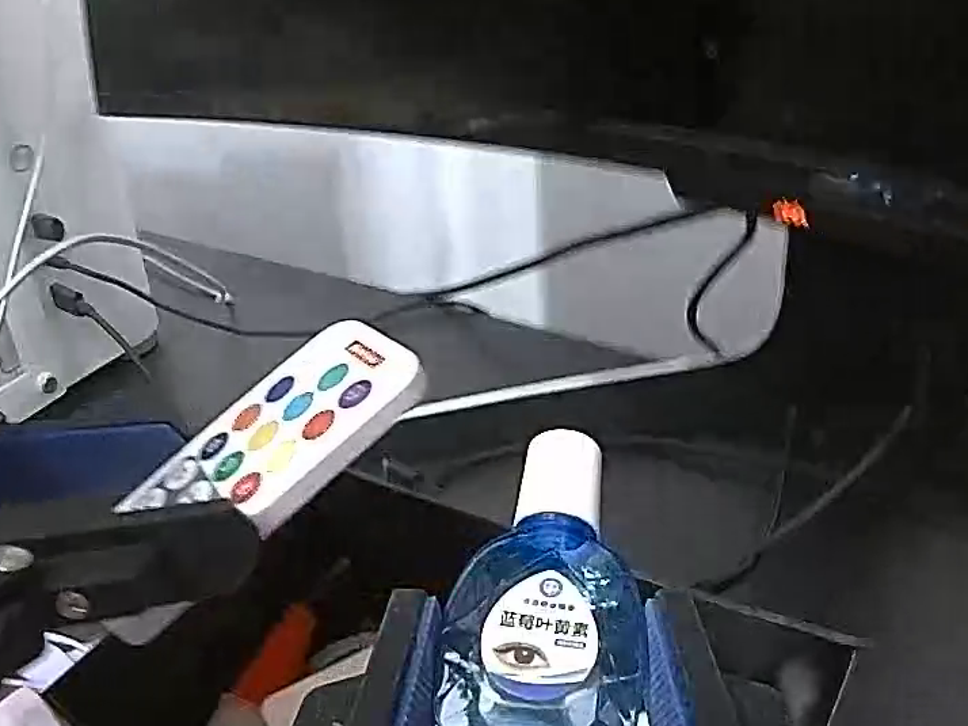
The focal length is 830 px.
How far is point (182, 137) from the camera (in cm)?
82.8
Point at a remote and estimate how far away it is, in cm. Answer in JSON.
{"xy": [338, 394], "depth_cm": 17.0}
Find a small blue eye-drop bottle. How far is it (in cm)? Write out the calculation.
Position in the image: (541, 626)
Edge pixels: (449, 598), (642, 607)
Span in pixels = √((642 - 449)² + (607 - 598)²) = 193 px
Real span ≈ 2.8 cm
Depth = focal length × real span / span in pixels = 830 × 2.8 / 193 = 12.0 cm
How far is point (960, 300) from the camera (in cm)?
30.6
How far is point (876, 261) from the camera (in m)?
0.317
